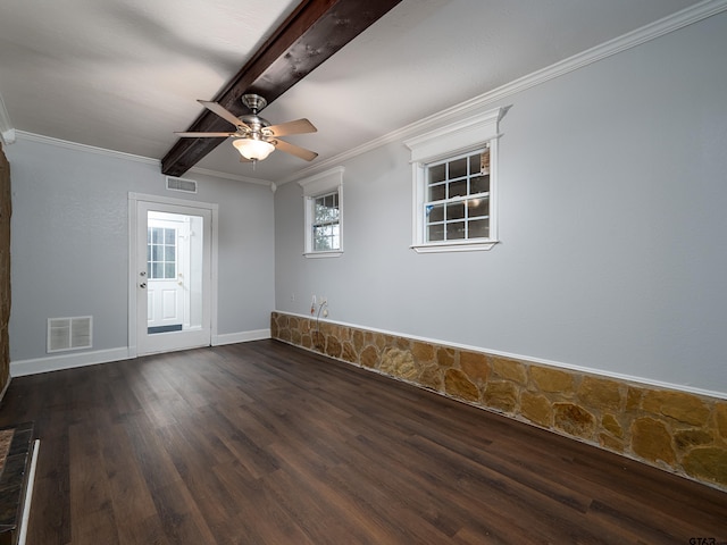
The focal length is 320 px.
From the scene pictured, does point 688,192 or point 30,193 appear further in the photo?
point 30,193

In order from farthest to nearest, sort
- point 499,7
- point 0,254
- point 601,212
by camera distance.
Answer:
point 0,254 → point 601,212 → point 499,7

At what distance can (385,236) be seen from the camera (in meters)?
3.57

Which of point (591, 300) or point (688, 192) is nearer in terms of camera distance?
point (688, 192)

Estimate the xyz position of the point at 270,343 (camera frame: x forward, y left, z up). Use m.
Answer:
(5.02, 1.46, -1.12)

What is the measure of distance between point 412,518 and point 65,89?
3.87m

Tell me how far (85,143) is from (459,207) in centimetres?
431

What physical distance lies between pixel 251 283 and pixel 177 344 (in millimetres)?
1360

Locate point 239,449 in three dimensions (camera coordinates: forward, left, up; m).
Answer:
(2.07, 0.81, -1.15)

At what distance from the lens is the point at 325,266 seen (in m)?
4.40

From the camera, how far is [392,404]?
2.77 metres

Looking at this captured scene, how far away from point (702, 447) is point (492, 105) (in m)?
2.68

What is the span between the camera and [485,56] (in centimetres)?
219

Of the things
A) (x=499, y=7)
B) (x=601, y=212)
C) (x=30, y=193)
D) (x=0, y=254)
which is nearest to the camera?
(x=499, y=7)

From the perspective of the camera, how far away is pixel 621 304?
208 cm

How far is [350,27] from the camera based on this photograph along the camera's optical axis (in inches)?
67.1

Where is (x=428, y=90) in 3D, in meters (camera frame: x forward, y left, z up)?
(2.61, -0.54, 1.49)

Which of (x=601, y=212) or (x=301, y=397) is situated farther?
(x=301, y=397)

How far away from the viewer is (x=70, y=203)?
375 cm

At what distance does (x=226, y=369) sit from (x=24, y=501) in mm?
2136

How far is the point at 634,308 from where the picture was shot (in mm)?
2033

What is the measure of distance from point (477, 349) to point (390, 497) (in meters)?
1.50

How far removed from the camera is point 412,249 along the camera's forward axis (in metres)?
3.28
